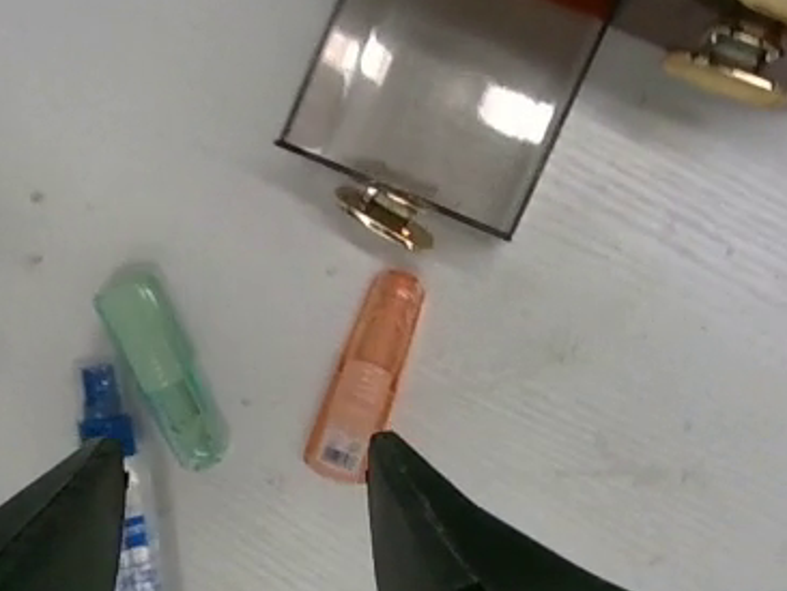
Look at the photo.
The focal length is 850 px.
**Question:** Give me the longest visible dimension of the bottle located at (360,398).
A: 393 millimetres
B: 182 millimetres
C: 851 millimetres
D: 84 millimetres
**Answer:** D

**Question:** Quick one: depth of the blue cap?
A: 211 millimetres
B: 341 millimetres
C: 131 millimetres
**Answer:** B

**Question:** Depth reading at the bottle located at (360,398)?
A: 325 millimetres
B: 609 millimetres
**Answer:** A

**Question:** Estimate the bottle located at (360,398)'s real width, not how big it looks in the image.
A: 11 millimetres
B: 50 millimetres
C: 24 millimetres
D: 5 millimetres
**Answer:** C

